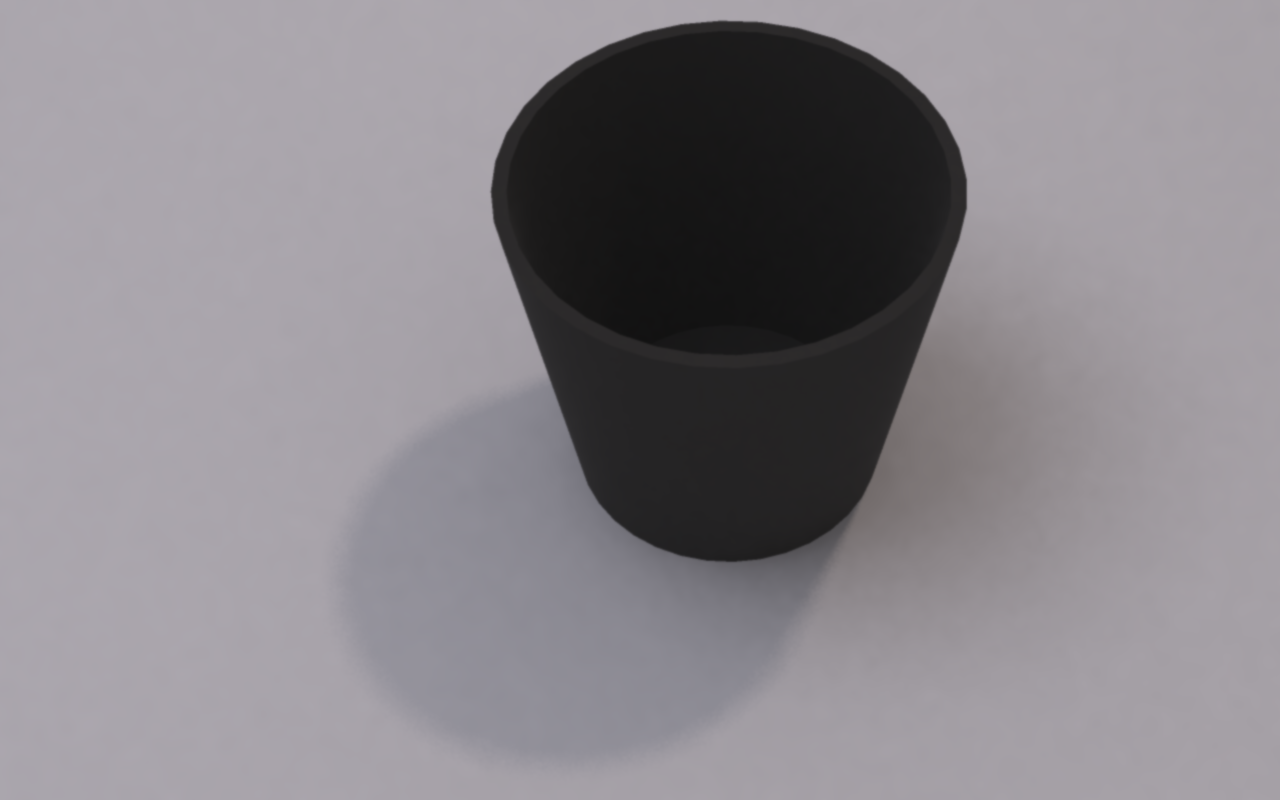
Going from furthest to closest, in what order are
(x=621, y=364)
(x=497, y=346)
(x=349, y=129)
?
(x=349, y=129)
(x=497, y=346)
(x=621, y=364)

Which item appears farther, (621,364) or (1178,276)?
(1178,276)

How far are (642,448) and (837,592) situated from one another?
0.057 metres

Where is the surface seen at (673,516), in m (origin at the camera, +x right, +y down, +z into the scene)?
(0.007, 0.023, 0.562)

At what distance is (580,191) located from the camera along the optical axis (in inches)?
22.42

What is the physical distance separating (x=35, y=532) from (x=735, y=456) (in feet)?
0.501

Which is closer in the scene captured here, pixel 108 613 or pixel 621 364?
pixel 621 364

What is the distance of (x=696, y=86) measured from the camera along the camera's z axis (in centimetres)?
56.9

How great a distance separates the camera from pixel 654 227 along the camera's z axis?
589 millimetres

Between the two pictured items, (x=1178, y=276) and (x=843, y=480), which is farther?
(x=1178, y=276)

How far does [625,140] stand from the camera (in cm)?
57.2

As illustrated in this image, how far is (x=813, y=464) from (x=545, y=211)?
0.074m

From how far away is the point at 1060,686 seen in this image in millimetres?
554

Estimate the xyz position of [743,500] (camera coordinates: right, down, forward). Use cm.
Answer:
(2.0, 2.0, 55.2)

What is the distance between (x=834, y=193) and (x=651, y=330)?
0.177ft

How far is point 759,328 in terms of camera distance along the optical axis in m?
0.609

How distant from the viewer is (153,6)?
0.684 meters

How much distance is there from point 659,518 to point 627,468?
17 mm

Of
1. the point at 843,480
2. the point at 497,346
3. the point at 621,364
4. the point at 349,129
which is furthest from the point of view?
the point at 349,129

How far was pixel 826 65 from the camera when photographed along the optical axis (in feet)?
1.838

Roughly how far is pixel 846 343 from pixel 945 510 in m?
0.084

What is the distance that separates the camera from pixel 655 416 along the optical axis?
527mm

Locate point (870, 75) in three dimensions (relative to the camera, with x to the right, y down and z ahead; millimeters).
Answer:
(45, -64, 554)
